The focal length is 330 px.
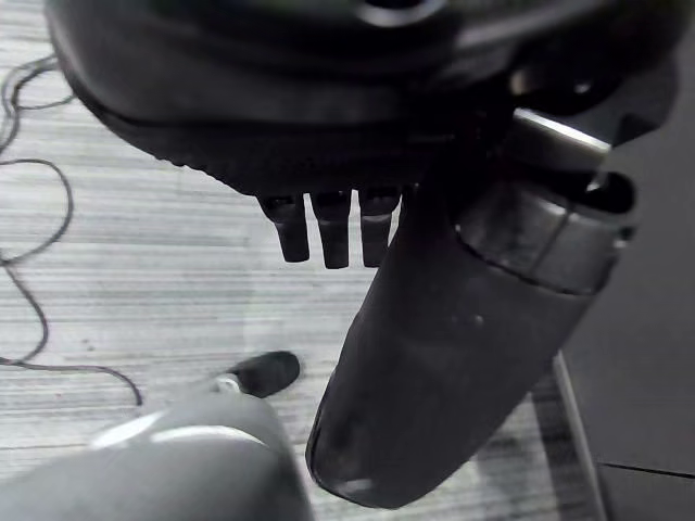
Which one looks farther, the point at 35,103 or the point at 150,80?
the point at 35,103

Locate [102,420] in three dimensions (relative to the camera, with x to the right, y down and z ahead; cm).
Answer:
(-40.4, 22.6, 50.8)

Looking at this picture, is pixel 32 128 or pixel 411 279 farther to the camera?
pixel 32 128

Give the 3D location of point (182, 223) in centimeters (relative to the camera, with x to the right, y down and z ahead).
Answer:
(-33.9, -9.8, 62.0)

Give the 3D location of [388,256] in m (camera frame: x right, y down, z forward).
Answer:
(0.005, -0.004, 0.069)

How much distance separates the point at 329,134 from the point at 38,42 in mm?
1029

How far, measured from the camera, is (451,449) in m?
0.07

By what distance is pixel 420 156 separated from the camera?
0.214 ft

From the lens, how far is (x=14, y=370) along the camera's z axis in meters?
0.50

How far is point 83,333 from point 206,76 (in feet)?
2.18

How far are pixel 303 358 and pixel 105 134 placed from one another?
0.58 m

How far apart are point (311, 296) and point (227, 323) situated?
15.5 cm

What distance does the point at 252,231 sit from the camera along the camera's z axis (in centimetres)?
64.6

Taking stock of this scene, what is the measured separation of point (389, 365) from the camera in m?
0.07

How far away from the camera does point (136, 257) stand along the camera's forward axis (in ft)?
1.91

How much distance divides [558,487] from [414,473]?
73.0 cm

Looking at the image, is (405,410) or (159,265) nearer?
(405,410)

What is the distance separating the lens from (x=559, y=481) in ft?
2.03

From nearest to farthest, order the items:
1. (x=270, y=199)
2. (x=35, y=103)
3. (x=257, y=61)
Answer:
(x=257, y=61)
(x=270, y=199)
(x=35, y=103)

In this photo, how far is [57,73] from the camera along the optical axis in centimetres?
65.9

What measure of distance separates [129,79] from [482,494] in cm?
72.9

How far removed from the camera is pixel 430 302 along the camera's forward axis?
59mm

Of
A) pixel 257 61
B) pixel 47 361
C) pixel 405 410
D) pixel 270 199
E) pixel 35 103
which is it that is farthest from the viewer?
pixel 35 103
